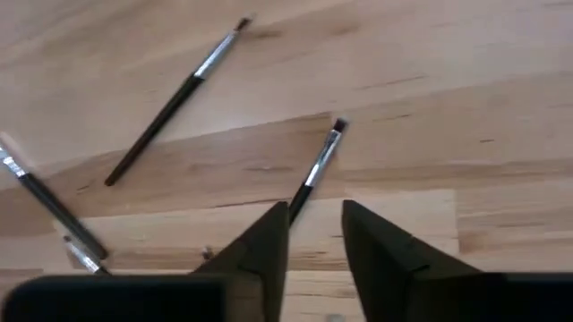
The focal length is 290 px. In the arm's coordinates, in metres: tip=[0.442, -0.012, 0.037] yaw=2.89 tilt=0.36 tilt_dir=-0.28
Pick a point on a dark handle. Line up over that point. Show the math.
Dark handle: at (32, 183)
Where the gripper would land: (343, 171)
Offset right in the image ≈ -0.229 m
Offset up in the image ≈ -0.035 m
Image right, in the arm's axes = (cos(yaw), sin(yaw)) = (cos(2.89), sin(2.89)) = (-0.969, 0.249)
Image up, in the arm's axes = (-sin(yaw), cos(yaw)) = (-0.249, -0.969)
Move = offset right × image right + offset up × image up = -0.229 × (-0.969, 0.249) + (-0.035) × (-0.249, -0.969) = (0.231, -0.023) m
Target = tip + move = (0.442, -0.012) + (0.231, -0.023) = (0.673, -0.035) m
Length of the move = √(0.231² + (-0.023)²) = 0.232 m
Already lined up (within 0.02 m)? 0.232 ≥ 0.02, so no
